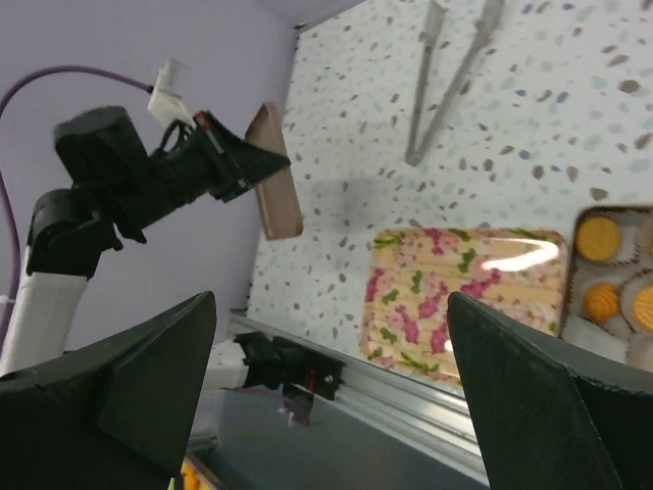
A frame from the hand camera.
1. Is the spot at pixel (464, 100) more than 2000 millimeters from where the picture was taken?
Nope
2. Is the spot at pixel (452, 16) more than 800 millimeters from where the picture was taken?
Nope
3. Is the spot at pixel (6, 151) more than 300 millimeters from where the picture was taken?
Yep
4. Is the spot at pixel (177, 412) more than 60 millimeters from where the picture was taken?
Yep
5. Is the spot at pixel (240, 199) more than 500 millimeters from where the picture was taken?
Yep
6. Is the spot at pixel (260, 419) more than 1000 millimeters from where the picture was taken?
Nope
